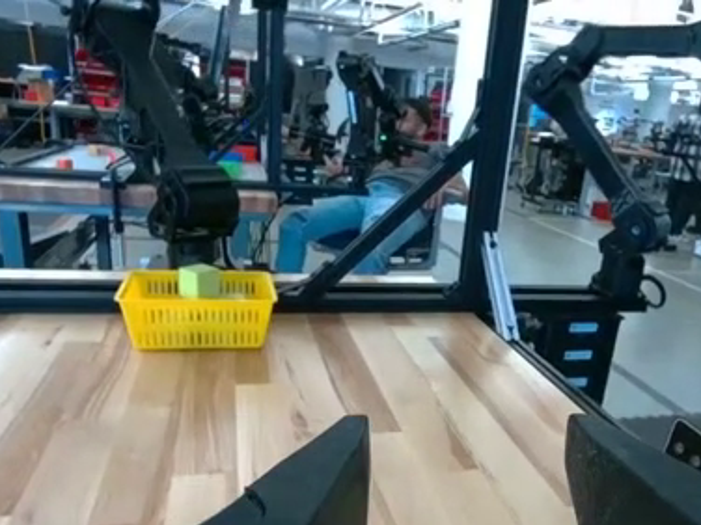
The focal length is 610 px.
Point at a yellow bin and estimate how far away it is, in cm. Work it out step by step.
Position in the image: (170, 323)
Edges: (122, 309), (271, 309)
Size in pixels = 271 - 122 = 149 px
Real size ≈ 14.2 cm
Distance from the camera = focal length * real size / size in pixels = 610 * 14.2 / 149 = 58.1 cm
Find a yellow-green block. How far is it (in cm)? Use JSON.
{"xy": [200, 280], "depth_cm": 62.9}
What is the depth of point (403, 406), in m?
0.55
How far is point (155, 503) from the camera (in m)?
0.39
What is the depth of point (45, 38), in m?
3.76
